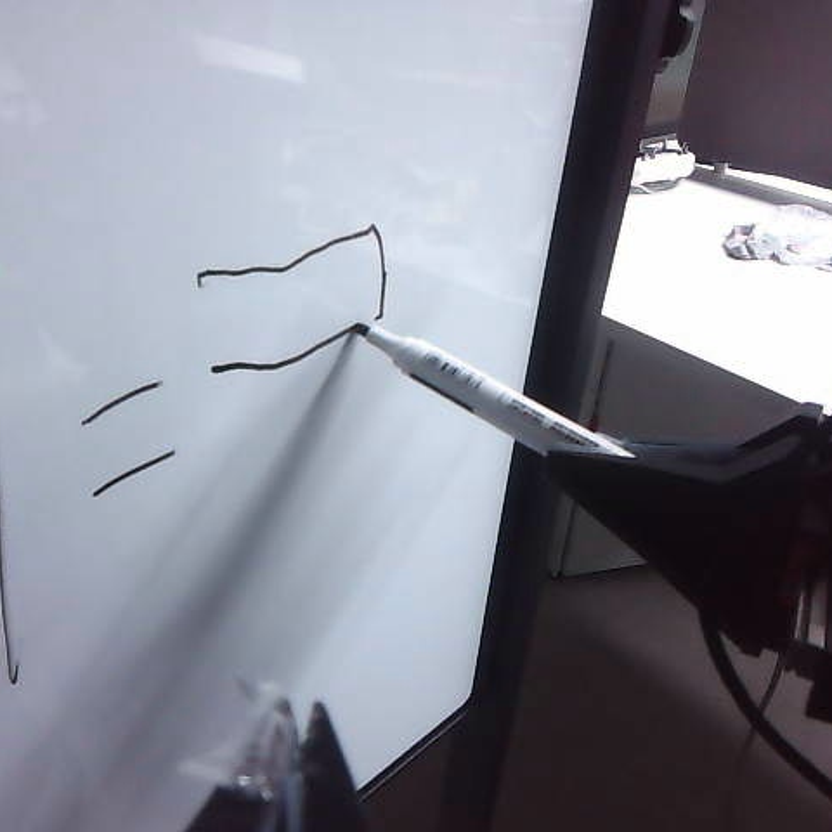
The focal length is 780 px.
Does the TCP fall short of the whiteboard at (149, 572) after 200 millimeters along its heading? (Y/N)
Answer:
N
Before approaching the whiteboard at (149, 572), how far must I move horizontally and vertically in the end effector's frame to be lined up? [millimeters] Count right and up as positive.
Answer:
(-73, -110)
